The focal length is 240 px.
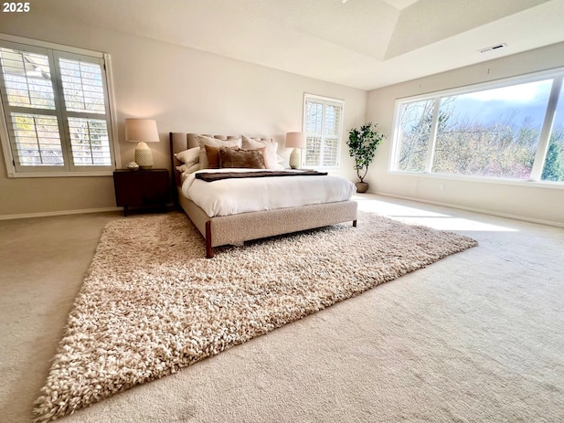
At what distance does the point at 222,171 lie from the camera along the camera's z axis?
8.94ft

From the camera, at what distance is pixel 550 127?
3331mm

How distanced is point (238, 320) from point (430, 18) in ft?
13.4

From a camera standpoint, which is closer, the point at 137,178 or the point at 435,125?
the point at 137,178

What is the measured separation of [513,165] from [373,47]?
284 centimetres

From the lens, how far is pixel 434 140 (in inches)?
183

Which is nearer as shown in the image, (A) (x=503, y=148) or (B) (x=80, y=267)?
(B) (x=80, y=267)

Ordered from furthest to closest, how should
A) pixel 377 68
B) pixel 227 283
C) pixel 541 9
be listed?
pixel 377 68, pixel 541 9, pixel 227 283

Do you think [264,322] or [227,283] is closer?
[264,322]

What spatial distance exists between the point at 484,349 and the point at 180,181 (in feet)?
11.4

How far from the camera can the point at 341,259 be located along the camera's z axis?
6.57 feet

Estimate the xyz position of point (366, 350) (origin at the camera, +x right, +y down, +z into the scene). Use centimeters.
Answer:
(39, 64, 111)

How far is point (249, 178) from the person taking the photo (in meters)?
2.33

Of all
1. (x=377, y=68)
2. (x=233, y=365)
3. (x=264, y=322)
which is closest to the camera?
(x=233, y=365)

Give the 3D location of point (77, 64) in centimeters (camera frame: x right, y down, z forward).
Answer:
(-261, -188, 302)

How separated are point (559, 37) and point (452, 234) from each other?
2.89 m

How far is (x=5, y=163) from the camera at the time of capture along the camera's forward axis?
285cm

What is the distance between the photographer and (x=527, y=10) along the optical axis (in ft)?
8.19

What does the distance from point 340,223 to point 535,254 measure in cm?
182

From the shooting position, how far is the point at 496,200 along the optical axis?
3845mm

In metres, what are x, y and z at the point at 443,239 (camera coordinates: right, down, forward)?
(1.71, 0.30, 2.54)

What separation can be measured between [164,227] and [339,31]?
11.1 feet

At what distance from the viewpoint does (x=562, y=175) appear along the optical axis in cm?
328
